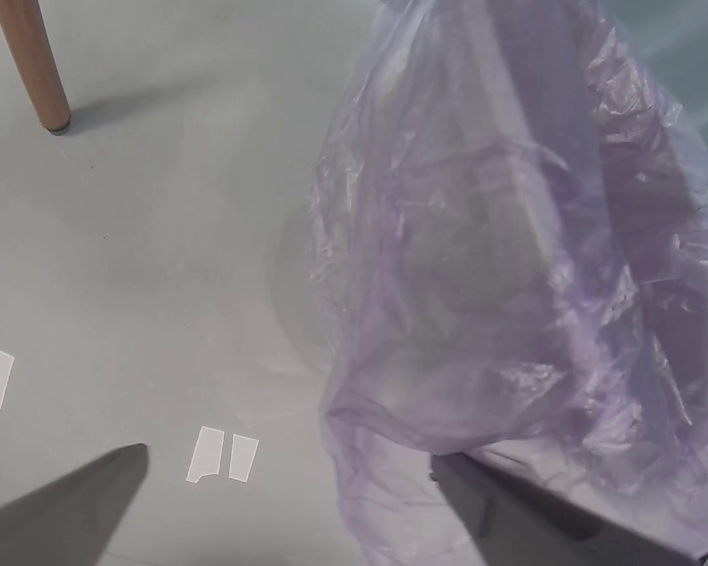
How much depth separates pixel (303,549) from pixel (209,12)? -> 4.5 cm
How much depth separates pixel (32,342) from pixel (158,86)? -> 8.0 cm
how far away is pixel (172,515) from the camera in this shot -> 20.7 cm
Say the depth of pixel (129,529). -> 18.9 cm
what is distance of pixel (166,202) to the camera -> 24.9 cm
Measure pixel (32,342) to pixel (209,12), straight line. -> 38.7 cm
